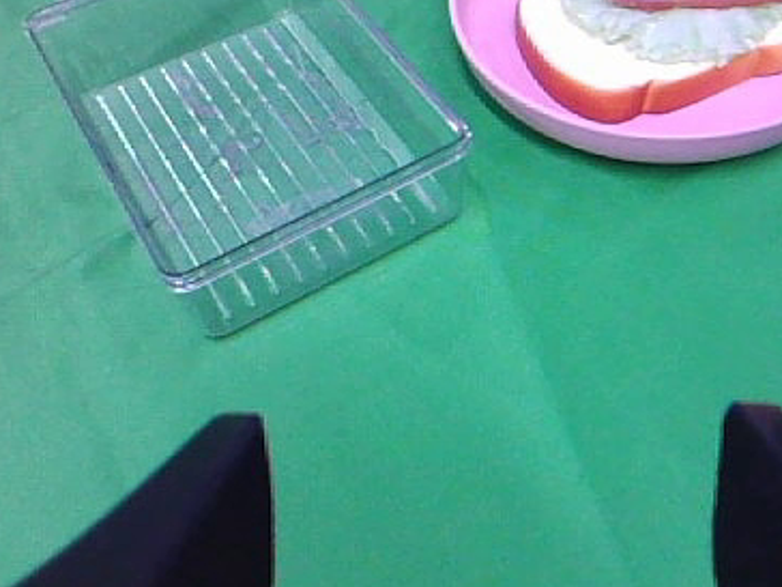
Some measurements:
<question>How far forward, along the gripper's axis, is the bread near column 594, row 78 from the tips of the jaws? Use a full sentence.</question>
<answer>The approach-axis offset between the TCP and the bread near column 594, row 78 is 14.7 inches.</answer>
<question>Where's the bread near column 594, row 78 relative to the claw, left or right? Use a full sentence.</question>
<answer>With the gripper as reference, the bread near column 594, row 78 sits to the right.</answer>
